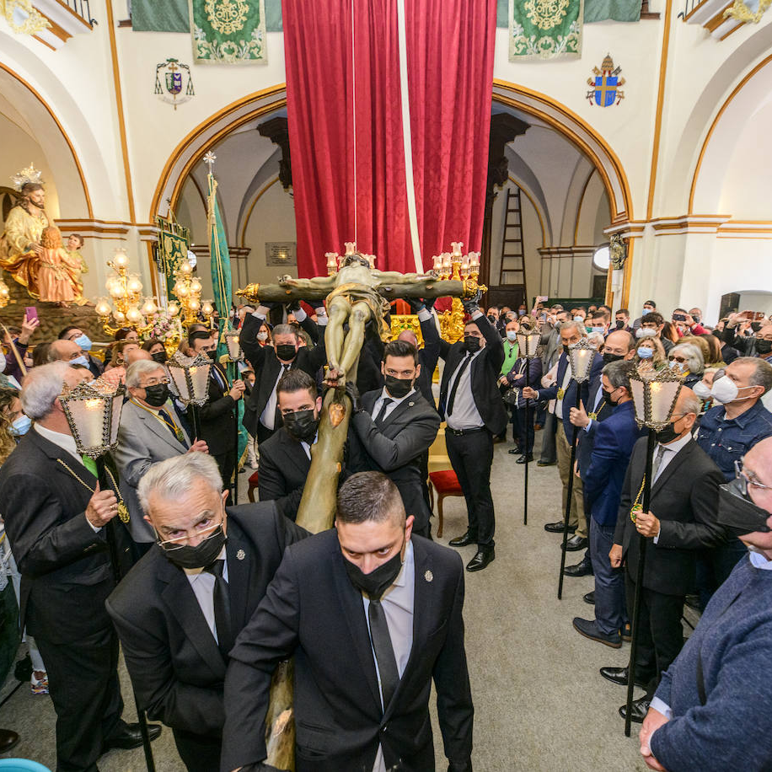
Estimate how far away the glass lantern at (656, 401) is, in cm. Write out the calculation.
Endpoints: (657, 369), (657, 431)
Actual span ~ 29.9 cm
Span in the image = 431 - 369 = 62 px
Focal length ~ 520 px
Distance from the camera = focal length * actual span / span in the image = 520 * 29.9 / 62 = 250.8 cm
